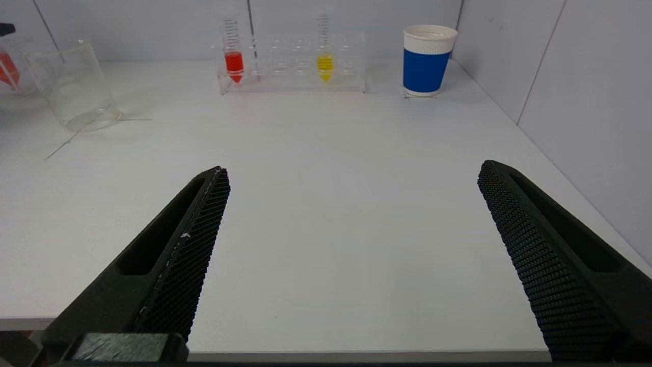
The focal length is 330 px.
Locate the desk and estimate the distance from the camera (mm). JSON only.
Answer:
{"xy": [326, 168], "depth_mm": 366}

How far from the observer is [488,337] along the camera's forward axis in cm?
21.5

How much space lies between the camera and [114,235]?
0.952 feet

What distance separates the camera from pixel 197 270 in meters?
0.095

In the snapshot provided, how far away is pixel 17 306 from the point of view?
23.5 centimetres

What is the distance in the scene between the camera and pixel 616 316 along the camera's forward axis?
6.5 centimetres

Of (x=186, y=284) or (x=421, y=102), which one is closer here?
(x=186, y=284)

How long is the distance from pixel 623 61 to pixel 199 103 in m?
0.502

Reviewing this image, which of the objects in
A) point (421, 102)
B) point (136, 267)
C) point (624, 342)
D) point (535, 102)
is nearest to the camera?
point (624, 342)

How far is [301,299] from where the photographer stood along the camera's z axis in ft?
0.783

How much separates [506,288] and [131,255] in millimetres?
249

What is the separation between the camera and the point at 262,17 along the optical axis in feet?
2.057

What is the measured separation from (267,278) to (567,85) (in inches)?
14.19

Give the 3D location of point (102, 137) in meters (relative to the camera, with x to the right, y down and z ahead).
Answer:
(-0.292, -0.065, 0.426)

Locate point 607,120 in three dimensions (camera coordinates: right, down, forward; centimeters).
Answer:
(25.4, -6.2, 29.9)

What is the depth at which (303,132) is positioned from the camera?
16.96 inches

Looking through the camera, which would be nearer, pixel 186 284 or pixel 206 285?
pixel 186 284

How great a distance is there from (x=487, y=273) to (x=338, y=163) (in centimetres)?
18.9
